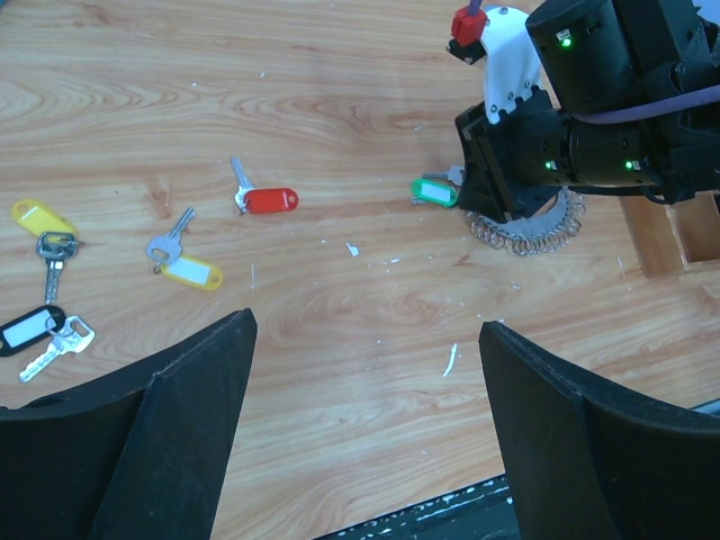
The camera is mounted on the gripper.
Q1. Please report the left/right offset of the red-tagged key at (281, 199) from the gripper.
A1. Should be 8.0 centimeters left.

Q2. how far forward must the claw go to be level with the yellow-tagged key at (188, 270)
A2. Approx. 14.3 centimeters.

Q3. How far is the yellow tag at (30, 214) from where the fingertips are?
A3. Distance is 31.2 centimeters.

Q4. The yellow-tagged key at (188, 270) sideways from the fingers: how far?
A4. Just about 14.6 centimeters left.

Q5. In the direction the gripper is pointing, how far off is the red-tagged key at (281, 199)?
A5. I'd say 21.9 centimeters.

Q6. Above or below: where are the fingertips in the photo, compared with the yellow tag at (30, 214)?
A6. The fingertips appear below the yellow tag at (30, 214) in the photo.

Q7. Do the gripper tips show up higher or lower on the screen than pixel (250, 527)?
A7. The gripper tips are higher in the image.

